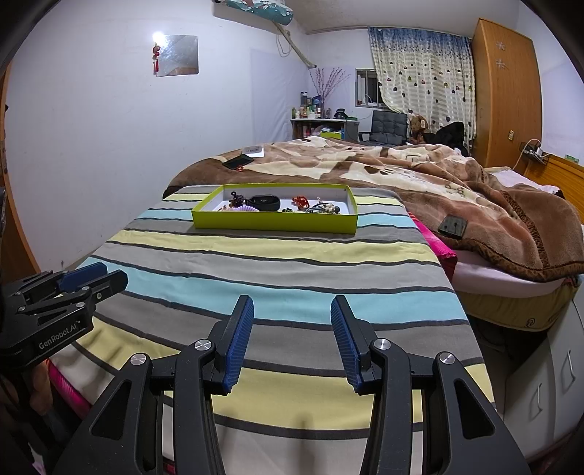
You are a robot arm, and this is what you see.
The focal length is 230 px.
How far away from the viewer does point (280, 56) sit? 193.8 cm
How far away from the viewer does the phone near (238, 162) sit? 101.9 cm
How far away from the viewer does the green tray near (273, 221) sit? 34.7 cm
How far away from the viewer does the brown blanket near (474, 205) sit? 58.5 cm
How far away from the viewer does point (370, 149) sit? 128.3 cm
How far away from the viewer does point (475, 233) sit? 45.4 cm
